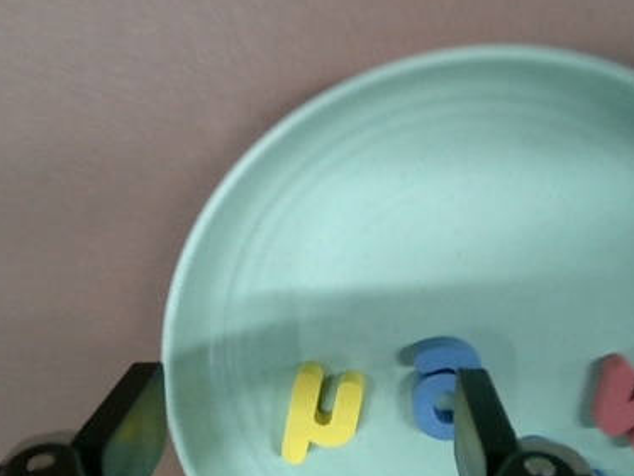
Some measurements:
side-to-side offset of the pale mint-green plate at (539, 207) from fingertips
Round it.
Right 7 cm

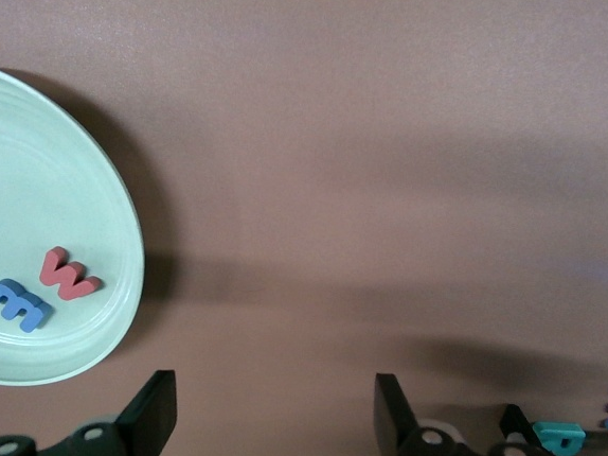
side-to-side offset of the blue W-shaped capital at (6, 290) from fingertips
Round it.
Left 18 cm

